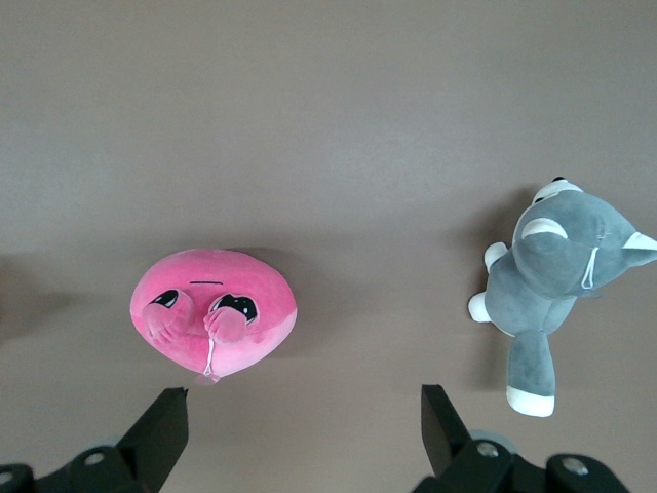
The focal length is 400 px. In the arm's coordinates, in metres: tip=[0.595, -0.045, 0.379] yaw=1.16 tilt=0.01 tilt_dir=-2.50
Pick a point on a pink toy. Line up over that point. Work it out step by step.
Pink toy: pixel (216, 310)
Spot straight below the gripper: (323, 261)
Gap right in the picture: about -0.096 m
Gap up in the picture: about -0.019 m
Picture right, in the arm's axes = (cos(yaw), sin(yaw)) = (cos(1.16), sin(1.16)) = (0.399, 0.917)
Picture up, in the arm's axes = (-sin(yaw), cos(yaw)) = (-0.917, 0.399)
Move = gap right * picture right + gap up * picture up = -0.096 * (0.399, 0.917) + (-0.019) * (-0.917, 0.399) = (-0.021, -0.096) m
Target = tip + move = (0.595, -0.045) + (-0.021, -0.096) = (0.574, -0.141) m
Length of the move = sqrt((-0.021)^2 + (-0.096)^2) = 0.098 m
Lined up already (within 0.02 m)? 0.098 >= 0.02, so no
